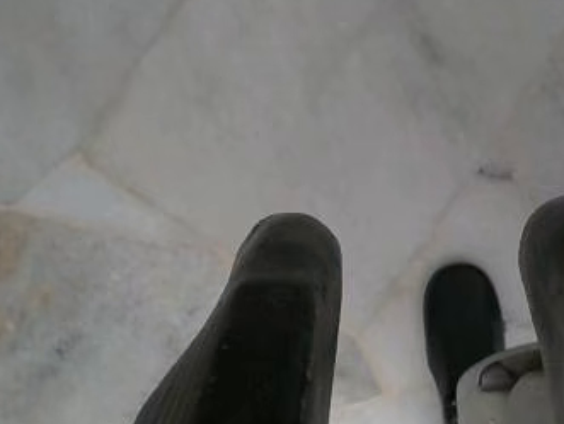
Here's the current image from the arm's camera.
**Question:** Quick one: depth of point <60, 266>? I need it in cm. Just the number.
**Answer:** 69.5

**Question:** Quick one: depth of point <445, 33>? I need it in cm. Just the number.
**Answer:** 61.8

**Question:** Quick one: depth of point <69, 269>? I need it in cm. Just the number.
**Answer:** 69.3

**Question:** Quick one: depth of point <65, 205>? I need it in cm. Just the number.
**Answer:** 69.2

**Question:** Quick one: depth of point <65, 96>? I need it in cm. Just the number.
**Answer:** 68.9

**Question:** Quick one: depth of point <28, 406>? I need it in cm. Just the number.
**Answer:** 70.6

